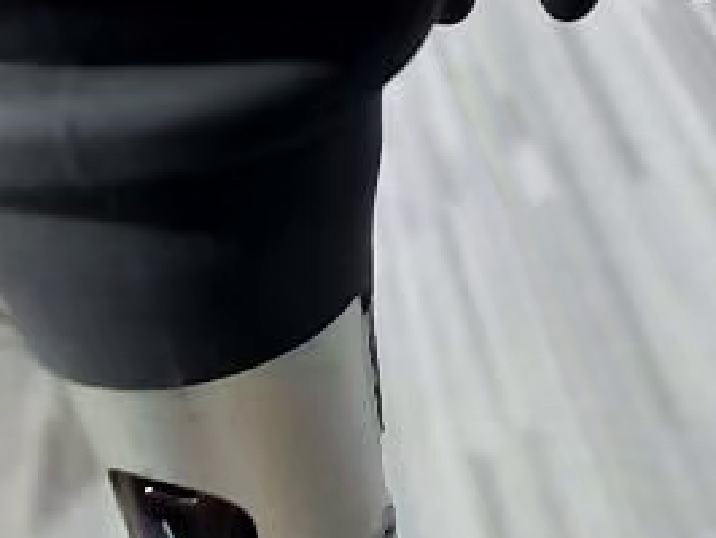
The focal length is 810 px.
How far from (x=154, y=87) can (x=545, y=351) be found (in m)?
0.859

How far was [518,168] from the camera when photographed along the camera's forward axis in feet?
3.241

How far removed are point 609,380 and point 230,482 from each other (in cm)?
78.1

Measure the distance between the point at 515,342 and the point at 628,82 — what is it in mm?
322

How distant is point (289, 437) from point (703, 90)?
0.836m

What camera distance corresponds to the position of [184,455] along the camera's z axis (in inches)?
2.51

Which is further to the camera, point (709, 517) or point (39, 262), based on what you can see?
point (709, 517)

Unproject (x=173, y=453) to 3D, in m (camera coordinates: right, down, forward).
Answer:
(-0.013, 0.013, 0.063)

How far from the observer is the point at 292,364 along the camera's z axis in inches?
2.44

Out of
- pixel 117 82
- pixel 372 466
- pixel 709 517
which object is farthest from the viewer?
pixel 709 517

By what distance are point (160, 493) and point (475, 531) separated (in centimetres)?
87.7

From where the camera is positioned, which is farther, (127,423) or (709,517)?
(709,517)

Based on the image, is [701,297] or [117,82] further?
[701,297]

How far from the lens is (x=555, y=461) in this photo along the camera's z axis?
32.51 inches

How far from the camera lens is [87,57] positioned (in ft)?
0.165

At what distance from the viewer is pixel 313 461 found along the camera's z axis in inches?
2.68

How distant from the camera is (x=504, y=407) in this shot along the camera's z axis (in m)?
0.903

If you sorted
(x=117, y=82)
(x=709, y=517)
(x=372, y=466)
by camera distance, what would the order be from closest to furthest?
1. (x=117, y=82)
2. (x=372, y=466)
3. (x=709, y=517)

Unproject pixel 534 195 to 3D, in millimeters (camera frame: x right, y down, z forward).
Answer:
(212, -90, 953)

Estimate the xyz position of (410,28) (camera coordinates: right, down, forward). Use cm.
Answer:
(0.4, -1.8, 5.7)

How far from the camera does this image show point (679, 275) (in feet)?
2.497

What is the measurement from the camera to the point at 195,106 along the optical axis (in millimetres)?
49
